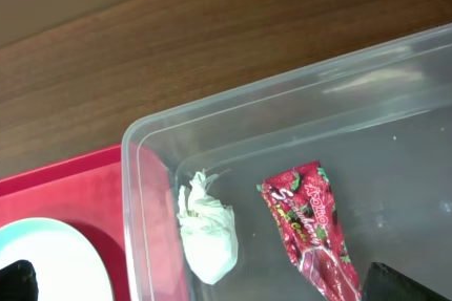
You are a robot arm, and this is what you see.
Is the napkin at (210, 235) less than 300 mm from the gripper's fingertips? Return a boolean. True
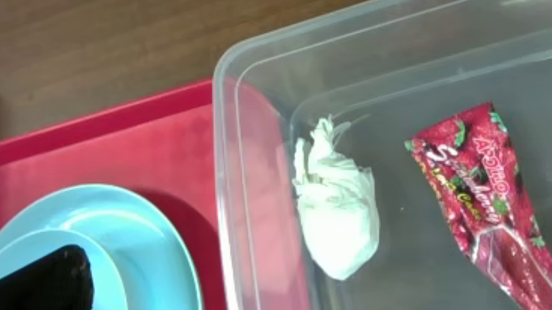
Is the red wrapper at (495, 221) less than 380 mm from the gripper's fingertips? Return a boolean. True
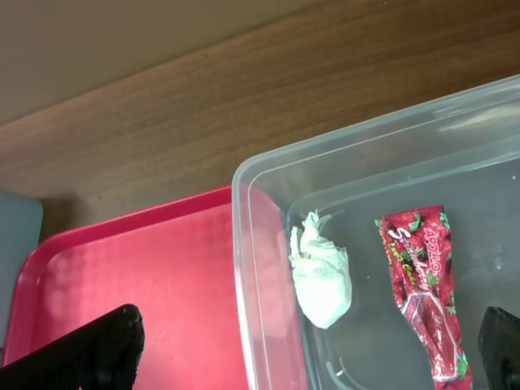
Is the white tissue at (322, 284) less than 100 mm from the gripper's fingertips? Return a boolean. False
